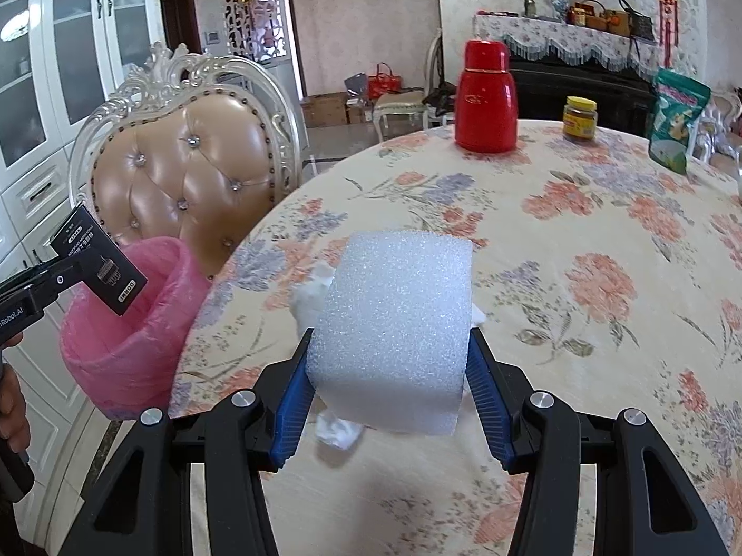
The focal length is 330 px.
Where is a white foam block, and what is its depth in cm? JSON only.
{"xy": [387, 357], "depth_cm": 9.2}
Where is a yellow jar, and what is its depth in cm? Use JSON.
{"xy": [580, 112], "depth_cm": 63.1}
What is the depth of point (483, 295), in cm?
31.7
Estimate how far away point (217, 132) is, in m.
0.532
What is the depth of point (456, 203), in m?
0.465
